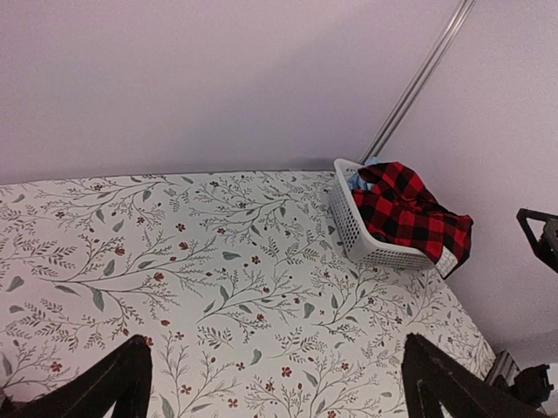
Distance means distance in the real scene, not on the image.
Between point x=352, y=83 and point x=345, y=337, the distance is 55.8 cm.
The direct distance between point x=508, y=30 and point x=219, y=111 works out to 76.2 cm.
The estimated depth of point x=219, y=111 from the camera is 54.8 cm.
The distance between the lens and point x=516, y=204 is 57.1 cm.
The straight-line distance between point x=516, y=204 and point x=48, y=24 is 98.8 cm.
